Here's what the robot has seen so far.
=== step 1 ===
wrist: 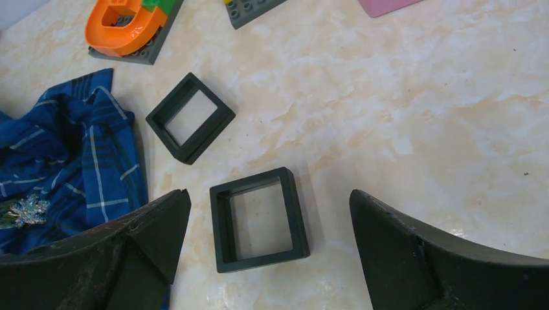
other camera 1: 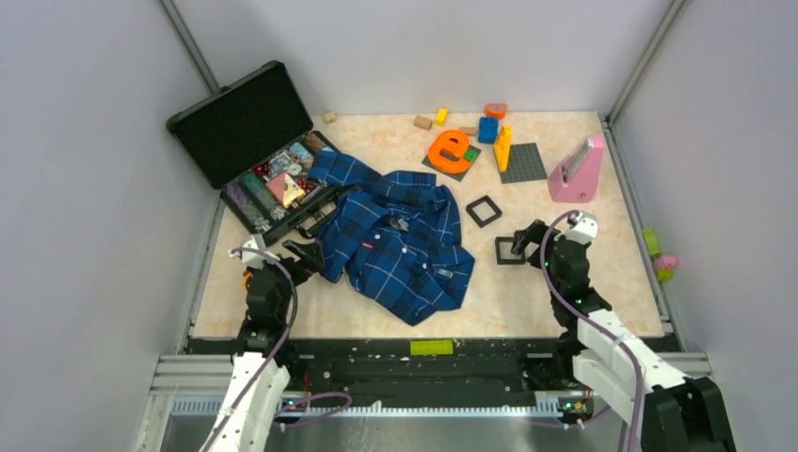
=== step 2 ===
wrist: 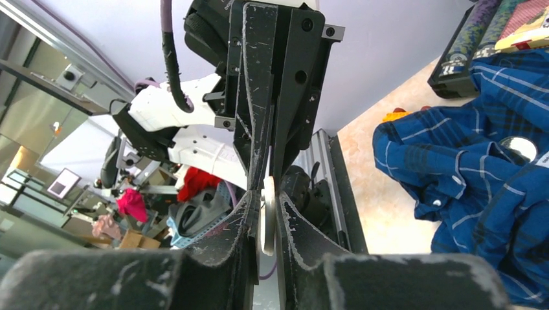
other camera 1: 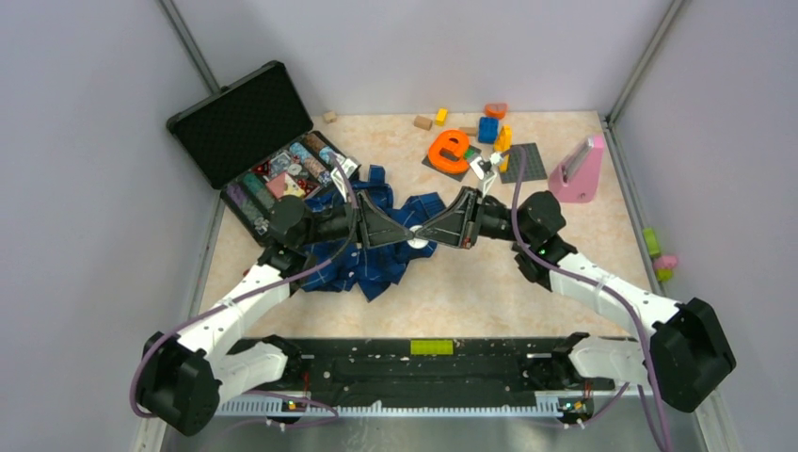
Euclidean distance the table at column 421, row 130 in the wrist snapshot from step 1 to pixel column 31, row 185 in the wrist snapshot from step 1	41.1 cm
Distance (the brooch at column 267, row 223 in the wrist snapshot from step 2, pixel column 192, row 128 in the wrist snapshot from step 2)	41.6 cm
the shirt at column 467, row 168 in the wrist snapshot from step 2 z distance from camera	28.8 cm
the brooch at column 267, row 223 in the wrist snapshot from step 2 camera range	13.3 cm
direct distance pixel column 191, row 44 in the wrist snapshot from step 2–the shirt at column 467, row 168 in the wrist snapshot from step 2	31.1 cm
